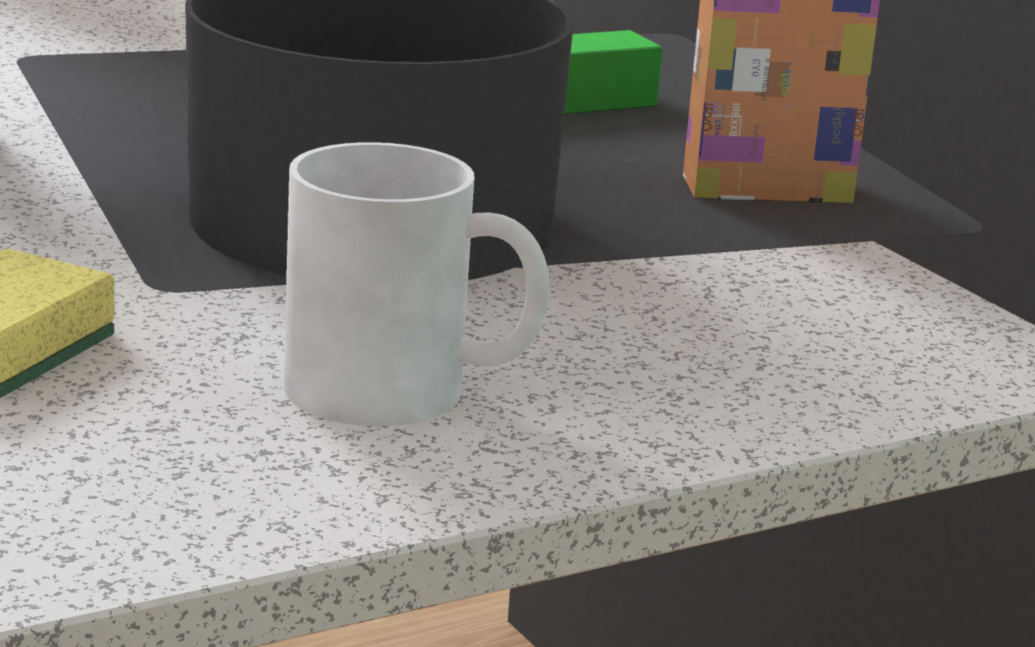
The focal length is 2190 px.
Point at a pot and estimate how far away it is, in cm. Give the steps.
Pixel: (372, 102)
Edges: (187, 137), (561, 137)
Apparent span = 561 - 187 = 374 px
Actual span ≈ 19.1 cm
Distance from the camera = focal length × actual span / apparent span = 2190 × 19.1 / 374 = 111.8 cm
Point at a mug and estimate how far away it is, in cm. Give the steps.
Pixel: (390, 283)
Edges: (414, 422), (421, 147)
Apparent span = √((421 - 414)² + (422 - 147)²) = 275 px
Actual span ≈ 12.3 cm
Distance from the camera = focal length × actual span / apparent span = 2190 × 12.3 / 275 = 98.0 cm
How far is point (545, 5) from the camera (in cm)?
117.7
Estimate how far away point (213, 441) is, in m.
0.913
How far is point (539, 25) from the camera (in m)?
1.184
